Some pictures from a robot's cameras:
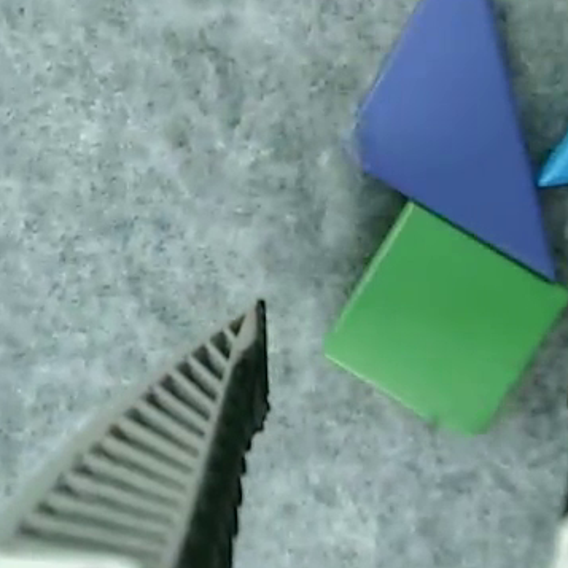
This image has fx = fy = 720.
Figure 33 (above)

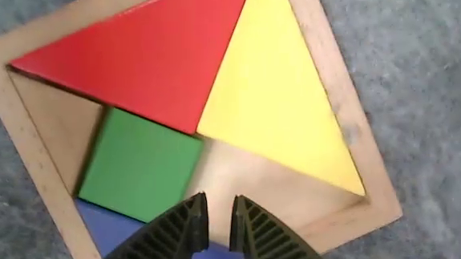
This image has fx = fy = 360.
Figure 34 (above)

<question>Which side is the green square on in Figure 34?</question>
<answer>left</answer>
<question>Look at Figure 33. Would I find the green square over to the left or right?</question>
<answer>right</answer>
